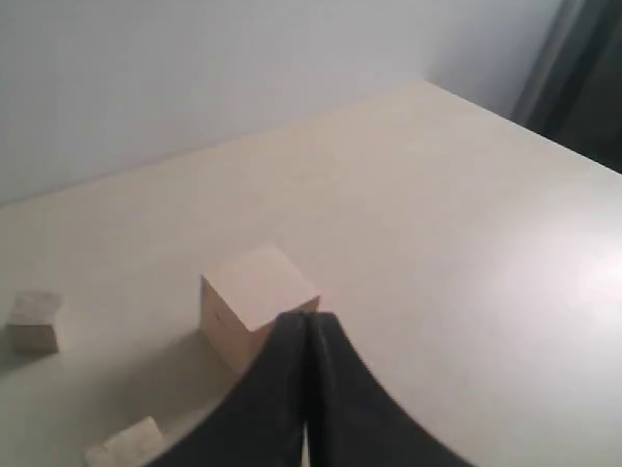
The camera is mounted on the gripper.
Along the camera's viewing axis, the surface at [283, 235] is 64 centimeters out.
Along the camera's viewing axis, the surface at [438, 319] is 56 centimeters out.
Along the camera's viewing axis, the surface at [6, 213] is 61 centimeters out.
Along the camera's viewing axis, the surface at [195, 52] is 65 centimeters out.
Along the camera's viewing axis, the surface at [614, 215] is 76 centimeters out.
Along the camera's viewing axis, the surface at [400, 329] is 55 centimeters out.
